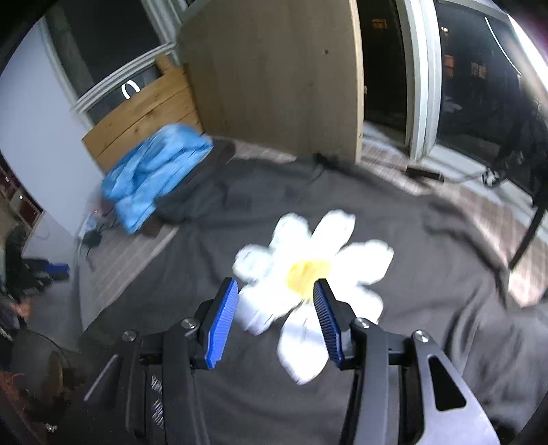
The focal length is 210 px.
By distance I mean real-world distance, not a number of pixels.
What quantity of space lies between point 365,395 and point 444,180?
15.17 inches

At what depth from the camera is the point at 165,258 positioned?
0.350 metres

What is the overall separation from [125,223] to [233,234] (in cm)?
23.3

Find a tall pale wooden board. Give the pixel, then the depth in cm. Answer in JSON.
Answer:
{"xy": [284, 75], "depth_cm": 30.1}

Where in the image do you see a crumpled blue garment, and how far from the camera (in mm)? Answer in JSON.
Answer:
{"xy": [153, 178], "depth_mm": 350}

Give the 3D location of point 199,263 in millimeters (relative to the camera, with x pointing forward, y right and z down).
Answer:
(319, -118, 55)

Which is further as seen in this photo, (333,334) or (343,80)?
(343,80)

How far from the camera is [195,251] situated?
1.108 feet

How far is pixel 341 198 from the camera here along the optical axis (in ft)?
1.019

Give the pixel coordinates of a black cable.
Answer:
(425,173)

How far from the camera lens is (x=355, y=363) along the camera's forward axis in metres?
0.063

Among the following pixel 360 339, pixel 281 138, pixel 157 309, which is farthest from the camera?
pixel 281 138

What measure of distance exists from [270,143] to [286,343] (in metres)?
0.407

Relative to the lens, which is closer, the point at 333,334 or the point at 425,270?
the point at 333,334

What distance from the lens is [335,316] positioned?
0.084 meters

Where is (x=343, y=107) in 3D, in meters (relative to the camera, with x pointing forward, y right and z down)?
(0.270, 0.107, -0.185)

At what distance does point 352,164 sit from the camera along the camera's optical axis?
325 mm

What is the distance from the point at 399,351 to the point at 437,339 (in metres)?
0.173

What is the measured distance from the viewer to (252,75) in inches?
13.82

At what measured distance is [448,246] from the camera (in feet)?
0.682

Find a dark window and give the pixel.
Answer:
[479,86]
